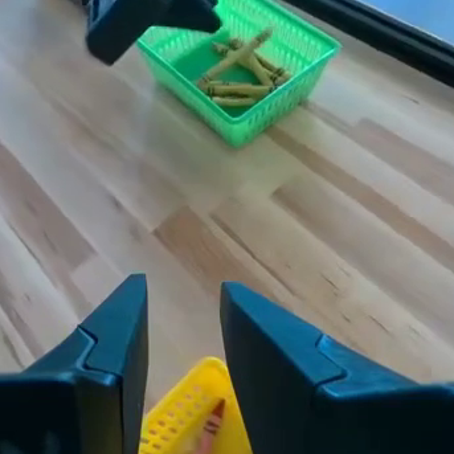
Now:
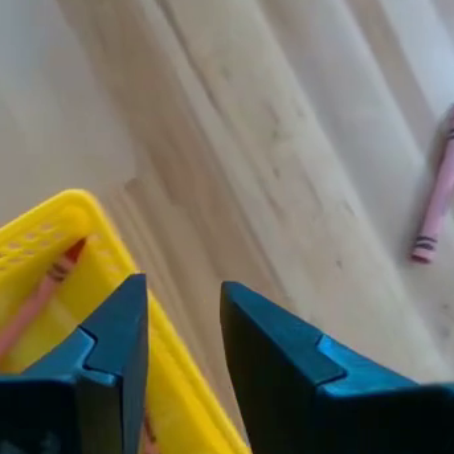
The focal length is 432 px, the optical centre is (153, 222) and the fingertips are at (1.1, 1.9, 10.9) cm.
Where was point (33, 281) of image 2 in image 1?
[197, 435]
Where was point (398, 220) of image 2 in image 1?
out of view
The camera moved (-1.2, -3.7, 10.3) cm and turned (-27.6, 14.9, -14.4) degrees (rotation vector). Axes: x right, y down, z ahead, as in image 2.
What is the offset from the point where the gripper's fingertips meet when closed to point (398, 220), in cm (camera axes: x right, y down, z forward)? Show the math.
In image 1: out of view, so can't triangulate
Estimated depth: about 22.8 cm
Right of the camera = (x - centre x) * depth / focal length = (398 - 153) * 22.8 / 432 = 12.9 cm
Down from the camera = (y - centre y) * depth / focal length = (220 - 222) * 22.8 / 432 = -0.1 cm
From the fingertips = (right, down, depth) - fingertips = (12.9, -0.1, 22.8) - (1.1, 1.9, 10.9) = (11.8, -2.0, 11.9) cm
Between the fingers? no
